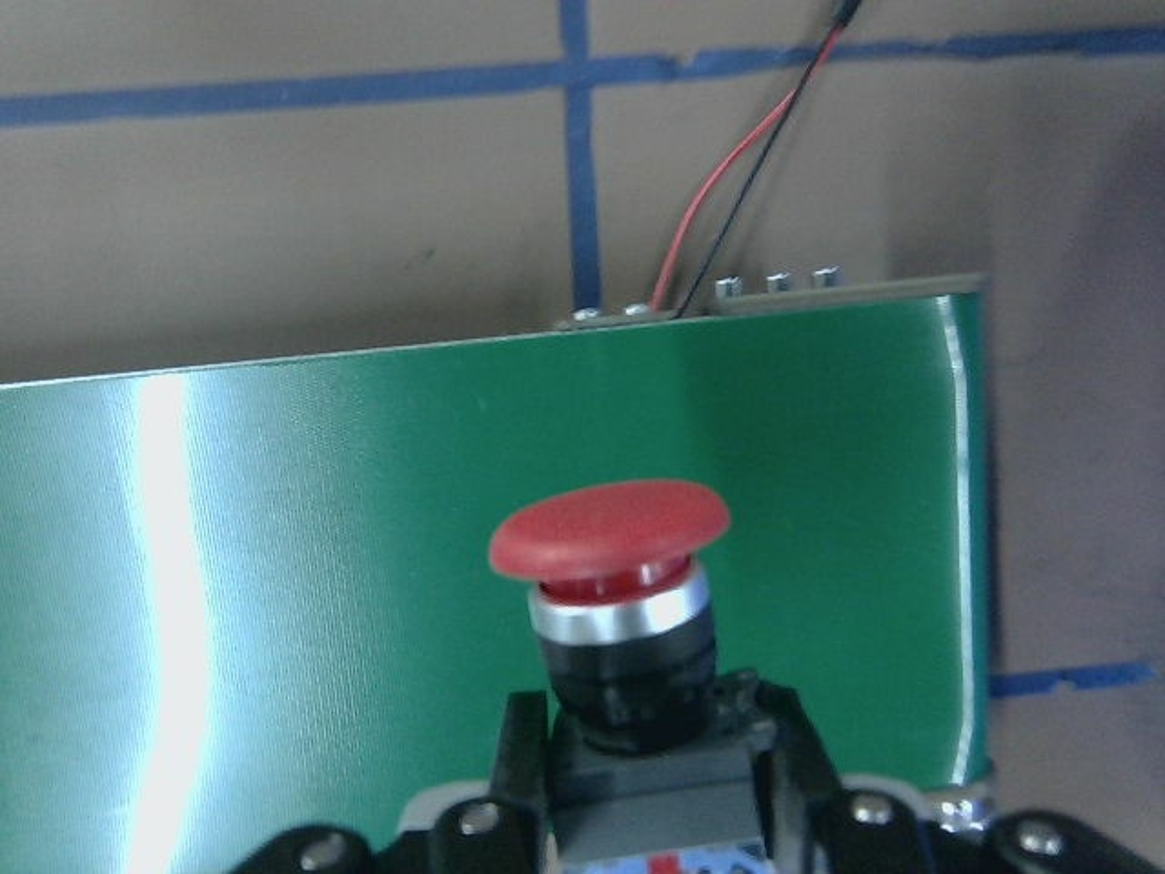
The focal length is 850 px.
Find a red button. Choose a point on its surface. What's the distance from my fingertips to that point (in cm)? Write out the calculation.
Where the fingertips would meet: pixel (648, 741), depth ≈ 16.0 cm
Red button: pixel (596, 532), depth ≈ 14.1 cm
Forward = object depth - fingertip depth = 14.1 - 16.0 = -1.9 cm
Right of the fingertips ≈ -1.0 cm
Down from the fingertips ≈ -4.2 cm
Straight-line distance = √(forward² + right² + down²) = √((-1.9)² + (-1.0)² + (-4.2)²) = 4.7 cm
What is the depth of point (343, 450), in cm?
23.9
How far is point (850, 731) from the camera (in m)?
0.257
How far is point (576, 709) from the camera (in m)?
0.144
